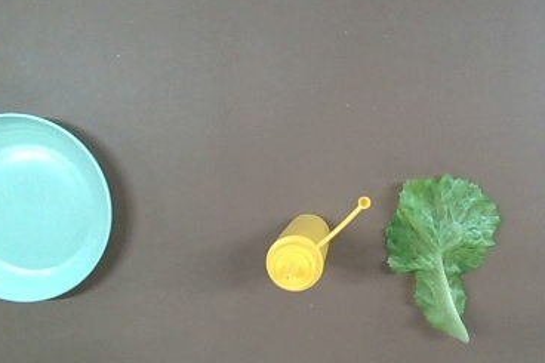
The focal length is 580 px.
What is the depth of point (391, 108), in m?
0.597
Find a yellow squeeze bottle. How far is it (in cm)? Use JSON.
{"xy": [296, 254], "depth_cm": 46.5}
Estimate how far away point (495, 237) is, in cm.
61.1
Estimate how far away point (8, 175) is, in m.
0.607
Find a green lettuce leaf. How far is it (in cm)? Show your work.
Pixel: (445, 222)
Edges: (421, 307), (455, 178)
Span in the image = sqrt((455 - 421)^2 + (307 - 178)^2) = 133 px
Physical span ≈ 13.9 cm
Depth = focal length * physical span / span in the image = 580 * 13.9 / 133 = 60.6 cm
